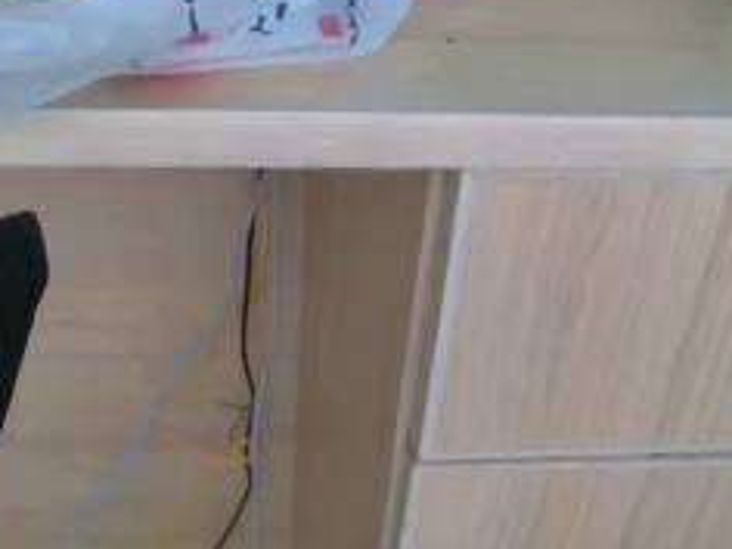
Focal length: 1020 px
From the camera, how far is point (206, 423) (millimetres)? Somewhere near 952 mm.
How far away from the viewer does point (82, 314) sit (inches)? Maybe 34.0 in.
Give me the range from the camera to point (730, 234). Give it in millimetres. It's roughly 344 mm from the lens.
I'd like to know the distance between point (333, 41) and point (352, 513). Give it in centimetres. 28.5 cm
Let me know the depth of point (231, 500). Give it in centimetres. Close to 101.4 cm.
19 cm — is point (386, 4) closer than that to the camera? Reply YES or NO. NO.
